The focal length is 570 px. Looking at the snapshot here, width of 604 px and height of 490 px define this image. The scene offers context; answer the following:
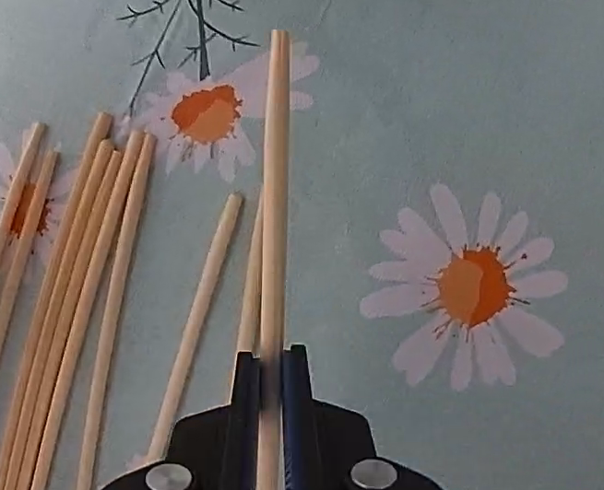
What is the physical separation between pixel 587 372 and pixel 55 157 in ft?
0.630

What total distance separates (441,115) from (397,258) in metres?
0.045

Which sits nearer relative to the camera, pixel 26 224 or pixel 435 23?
pixel 435 23

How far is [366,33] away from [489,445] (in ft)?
0.442

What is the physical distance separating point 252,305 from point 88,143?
0.078 meters

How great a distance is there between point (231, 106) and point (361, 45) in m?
0.046

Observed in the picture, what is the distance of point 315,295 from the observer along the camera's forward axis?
17.2 centimetres

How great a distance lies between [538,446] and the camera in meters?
0.159

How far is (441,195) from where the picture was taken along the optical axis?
0.166 m

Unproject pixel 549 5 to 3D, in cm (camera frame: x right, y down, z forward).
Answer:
(8.2, -7.7, 16.1)

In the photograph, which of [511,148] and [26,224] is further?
[26,224]

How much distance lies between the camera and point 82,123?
0.607 feet

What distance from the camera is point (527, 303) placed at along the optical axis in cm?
16.1

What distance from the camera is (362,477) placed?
0.256 feet

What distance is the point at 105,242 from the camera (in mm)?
181

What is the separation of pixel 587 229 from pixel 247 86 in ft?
0.382

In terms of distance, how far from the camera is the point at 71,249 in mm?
182

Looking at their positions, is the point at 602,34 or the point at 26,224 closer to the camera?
the point at 602,34

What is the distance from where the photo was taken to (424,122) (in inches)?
6.58

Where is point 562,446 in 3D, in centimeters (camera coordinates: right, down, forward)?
(8.3, 6.4, 15.8)

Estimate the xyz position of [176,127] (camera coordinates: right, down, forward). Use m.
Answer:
(-0.041, -0.038, 0.180)
